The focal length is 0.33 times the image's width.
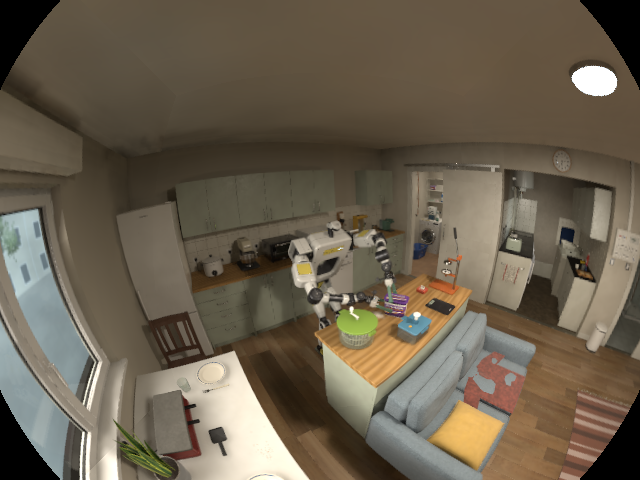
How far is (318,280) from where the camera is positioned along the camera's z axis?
201.4cm

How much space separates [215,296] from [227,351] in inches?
30.00

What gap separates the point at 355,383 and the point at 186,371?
1.158 m

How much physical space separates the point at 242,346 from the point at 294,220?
193.5cm

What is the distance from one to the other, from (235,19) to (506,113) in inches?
76.74

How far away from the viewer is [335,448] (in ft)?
3.594

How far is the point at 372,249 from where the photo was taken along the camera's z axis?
11.231 ft

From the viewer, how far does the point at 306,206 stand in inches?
114.26

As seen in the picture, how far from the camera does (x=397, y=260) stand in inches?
154.24

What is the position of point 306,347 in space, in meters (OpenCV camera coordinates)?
(-0.163, 1.299, 2.347)

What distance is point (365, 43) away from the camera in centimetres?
61.9

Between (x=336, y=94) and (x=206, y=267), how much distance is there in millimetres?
2211

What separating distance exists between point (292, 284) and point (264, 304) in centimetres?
44.7

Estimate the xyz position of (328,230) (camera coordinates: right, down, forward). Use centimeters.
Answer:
(7.2, -8.0, 179.8)

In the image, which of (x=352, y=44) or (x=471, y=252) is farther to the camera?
(x=471, y=252)

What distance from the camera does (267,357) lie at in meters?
2.179

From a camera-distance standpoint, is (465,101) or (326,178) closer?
(465,101)

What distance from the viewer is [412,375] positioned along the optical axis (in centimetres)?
104.2

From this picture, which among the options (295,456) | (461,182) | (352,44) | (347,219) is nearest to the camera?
(352,44)

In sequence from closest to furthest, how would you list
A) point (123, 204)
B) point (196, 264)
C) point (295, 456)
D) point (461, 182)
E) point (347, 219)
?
point (295, 456) < point (123, 204) < point (196, 264) < point (461, 182) < point (347, 219)

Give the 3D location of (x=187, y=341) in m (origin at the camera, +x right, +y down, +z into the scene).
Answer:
(-1.513, 1.159, 1.913)

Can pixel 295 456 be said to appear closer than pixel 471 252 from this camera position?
Yes

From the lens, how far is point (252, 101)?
121.6 centimetres
